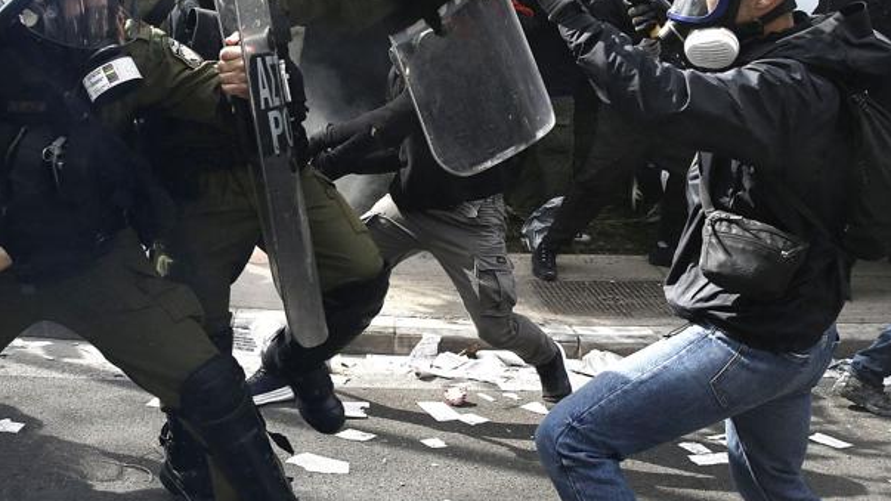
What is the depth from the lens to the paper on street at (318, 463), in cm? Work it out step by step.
Edges: (289, 458), (349, 472)
Real size parallel to the image plane ≈ 19.9 cm
Apparent size = √((349 - 289)² + (472 - 458)²) = 62 px
Focal length ≈ 1440 px
Distance from the camera = focal length × real size / apparent size = 1440 × 19.9 / 62 = 462.2 cm
